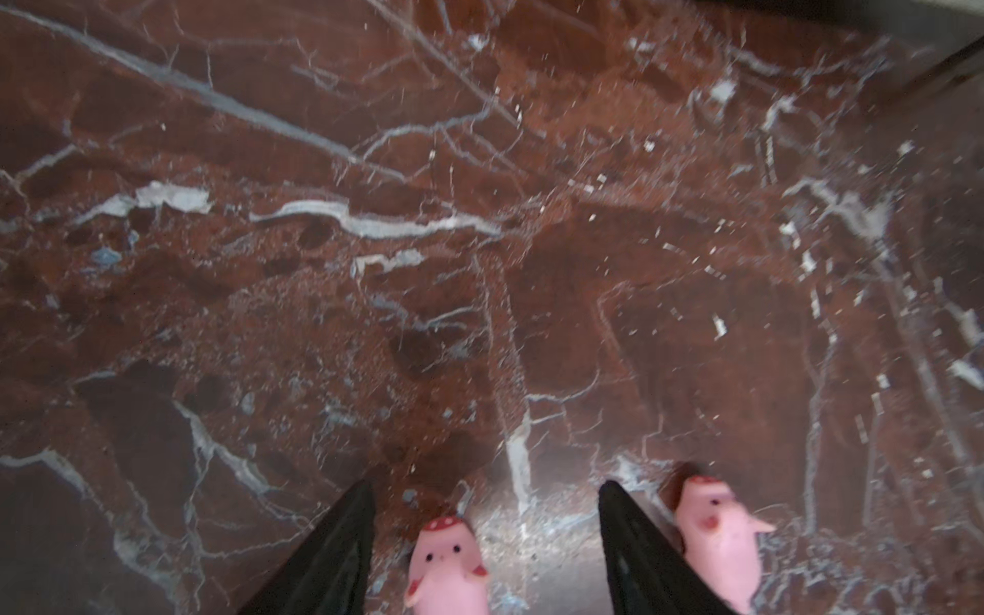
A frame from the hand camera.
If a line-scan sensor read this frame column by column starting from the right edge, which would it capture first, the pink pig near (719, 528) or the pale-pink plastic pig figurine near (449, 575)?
the pink pig
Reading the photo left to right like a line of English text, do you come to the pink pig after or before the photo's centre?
after
